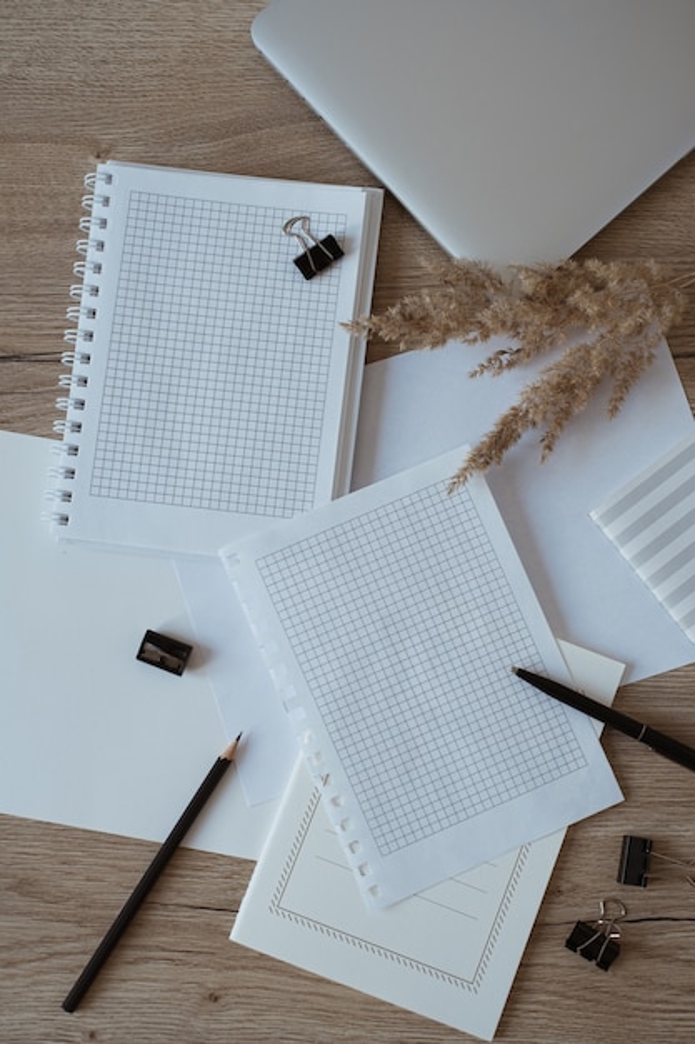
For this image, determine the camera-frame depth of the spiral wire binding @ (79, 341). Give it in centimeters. The spiral wire binding @ (79, 341) sits about 91.5 centimeters away.
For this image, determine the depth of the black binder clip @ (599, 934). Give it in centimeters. The black binder clip @ (599, 934) sits about 90.4 centimeters away.
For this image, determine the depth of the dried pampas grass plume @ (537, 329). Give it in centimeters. The dried pampas grass plume @ (537, 329) sits about 89.3 centimeters away.
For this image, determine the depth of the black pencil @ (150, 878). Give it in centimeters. The black pencil @ (150, 878) sits about 89.8 centimeters away.
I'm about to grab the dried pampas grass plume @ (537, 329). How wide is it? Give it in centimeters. My estimate is 9.9 centimeters.
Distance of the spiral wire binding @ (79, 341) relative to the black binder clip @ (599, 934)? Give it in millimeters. About 424 millimeters apart.
